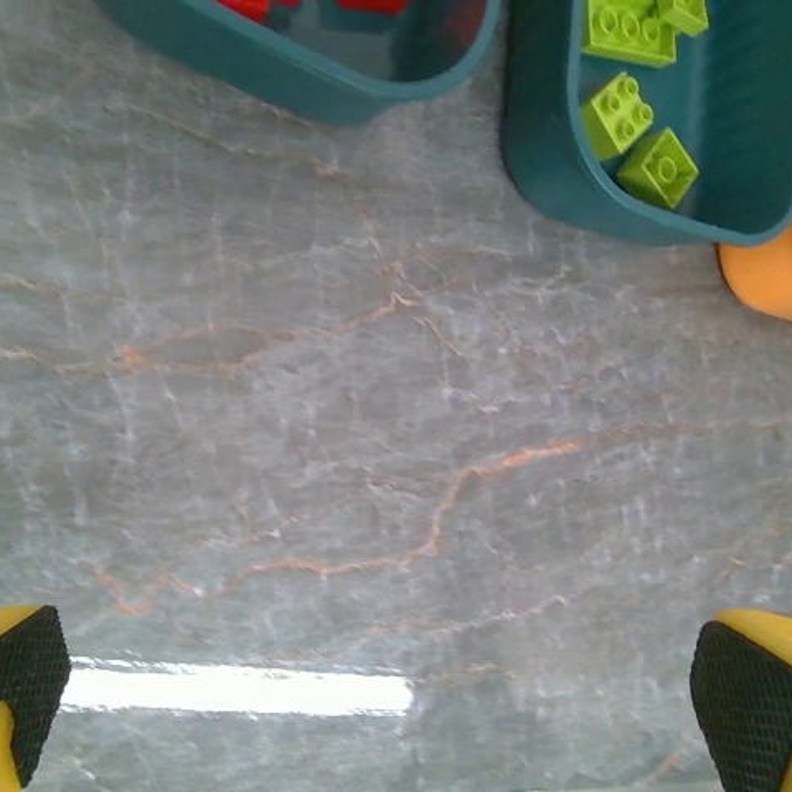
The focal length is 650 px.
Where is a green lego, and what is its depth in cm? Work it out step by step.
Location: (660, 172)
Endpoints: (634, 149), (689, 189)
Apparent size = √((689 − 634)² + (189 − 149)²) = 68 px
Physical size ≈ 3.9 cm
Depth = focal length × physical size / apparent size = 650 × 3.9 / 68 = 37.3 cm
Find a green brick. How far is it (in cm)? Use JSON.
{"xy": [627, 32], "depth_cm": 35.8}
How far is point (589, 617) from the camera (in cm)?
36.7
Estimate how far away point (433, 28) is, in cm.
28.1
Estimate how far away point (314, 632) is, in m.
0.297
